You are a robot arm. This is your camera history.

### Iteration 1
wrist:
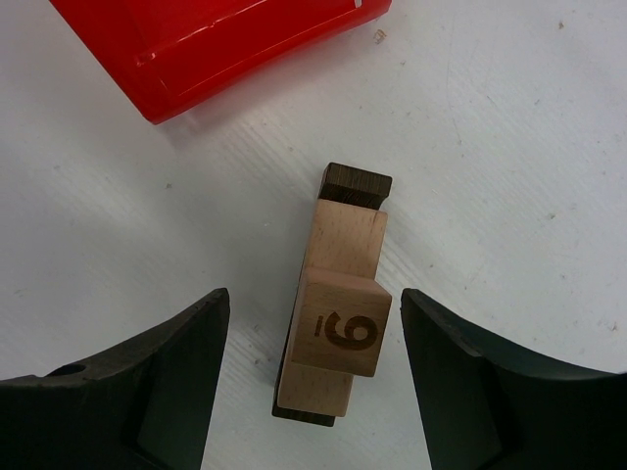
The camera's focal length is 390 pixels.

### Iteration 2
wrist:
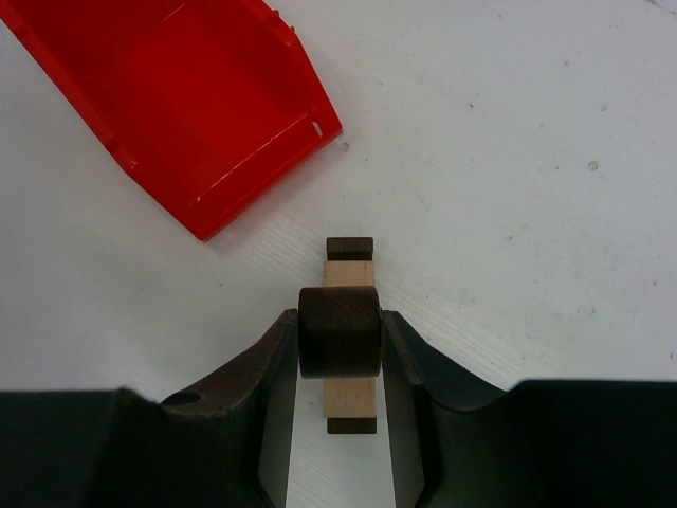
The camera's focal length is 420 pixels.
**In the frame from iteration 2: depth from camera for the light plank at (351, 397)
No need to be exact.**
~0.23 m.

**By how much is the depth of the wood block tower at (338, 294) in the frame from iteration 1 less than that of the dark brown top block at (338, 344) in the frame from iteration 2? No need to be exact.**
0.02 m.

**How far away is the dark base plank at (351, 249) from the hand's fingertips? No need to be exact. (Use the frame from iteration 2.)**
~0.11 m.

